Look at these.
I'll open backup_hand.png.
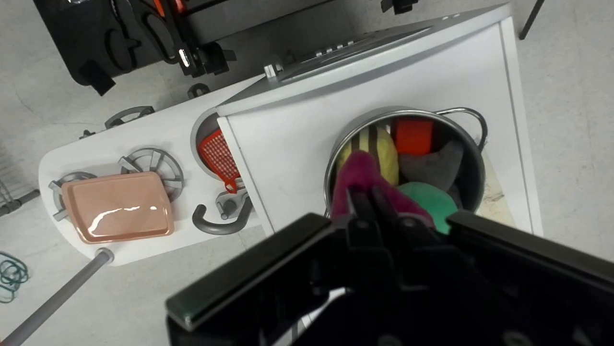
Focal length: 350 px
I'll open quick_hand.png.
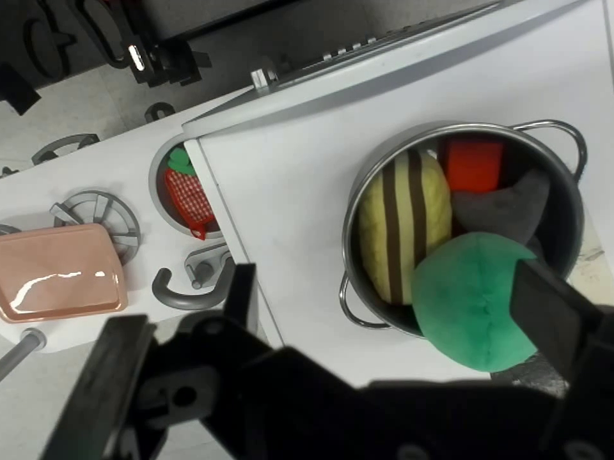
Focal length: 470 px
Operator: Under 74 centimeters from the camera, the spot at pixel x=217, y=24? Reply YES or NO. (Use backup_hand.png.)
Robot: YES
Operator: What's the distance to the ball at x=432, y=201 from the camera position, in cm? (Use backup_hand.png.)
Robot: 24.0 centimeters or so.
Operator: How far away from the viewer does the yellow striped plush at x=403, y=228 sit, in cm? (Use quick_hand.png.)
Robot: Its depth is about 25.1 centimeters.
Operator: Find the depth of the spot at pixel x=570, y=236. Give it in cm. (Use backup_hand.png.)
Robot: Maybe 121.1 centimeters.
